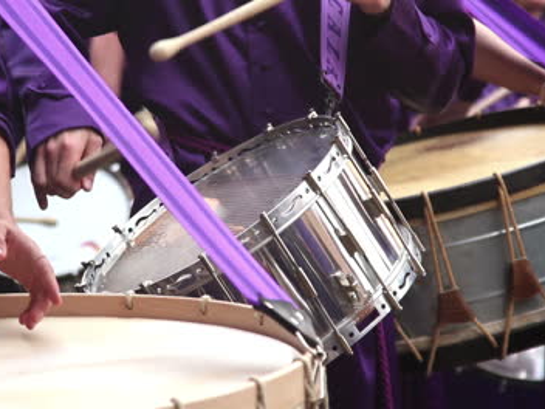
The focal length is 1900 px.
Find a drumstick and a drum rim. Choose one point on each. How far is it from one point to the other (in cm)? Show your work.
Drumstick: at (112, 151), depth ≈ 211.9 cm
Drum rim: at (200, 175), depth ≈ 256.1 cm
Gap across the image ≈ 10.2 cm
Depth gap = 256.1 − 211.9 = 44.2 cm
Distance = √(gap across the image² + depth gap²) = √(10.2² + 44.2²) = 45.4 cm
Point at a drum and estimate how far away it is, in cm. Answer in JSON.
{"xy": [281, 233], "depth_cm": 233.5}
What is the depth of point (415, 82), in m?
2.678
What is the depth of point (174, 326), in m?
2.189
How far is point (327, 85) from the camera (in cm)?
262.3
